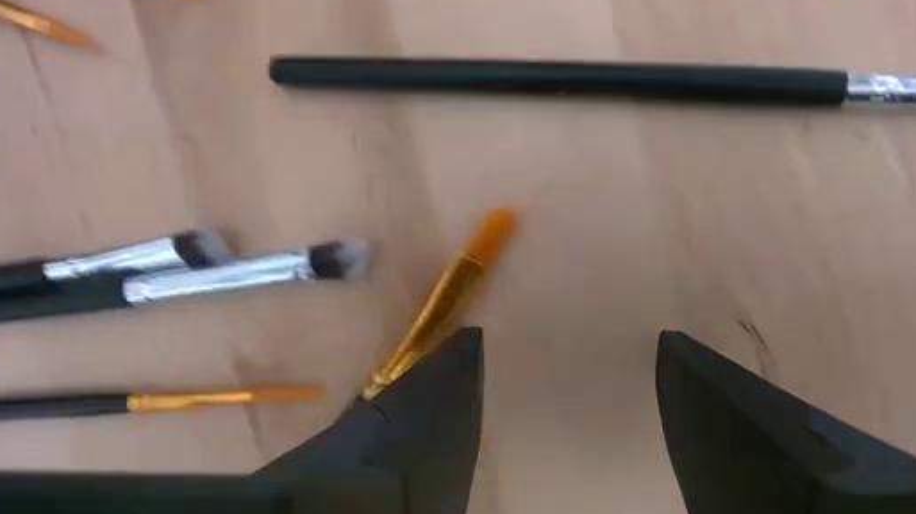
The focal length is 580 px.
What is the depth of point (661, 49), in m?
0.106
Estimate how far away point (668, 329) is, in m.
0.111
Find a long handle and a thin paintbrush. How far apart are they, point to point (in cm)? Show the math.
Long handle: at (724, 84), depth ~ 10.2 cm
Thin paintbrush: at (68, 38), depth ~ 12.1 cm
Offset in the image plane ~ 13.2 cm
Depth offset = 12.1 - 10.2 = 1.9 cm
Distance = sqrt(offset in the image plane**2 + depth offset**2) = sqrt(13.2**2 + 1.9**2) = 13.3 cm
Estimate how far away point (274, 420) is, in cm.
12.5
